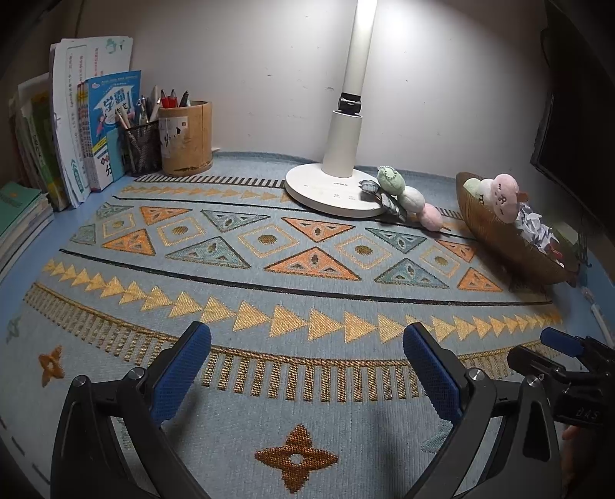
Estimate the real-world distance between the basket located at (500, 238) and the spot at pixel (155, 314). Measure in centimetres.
35.8 centimetres
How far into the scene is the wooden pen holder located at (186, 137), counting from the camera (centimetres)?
29.9 centimetres
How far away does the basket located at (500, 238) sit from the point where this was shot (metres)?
0.210 metres
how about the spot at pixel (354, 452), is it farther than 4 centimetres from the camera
Yep
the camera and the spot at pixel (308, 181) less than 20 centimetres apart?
Nope
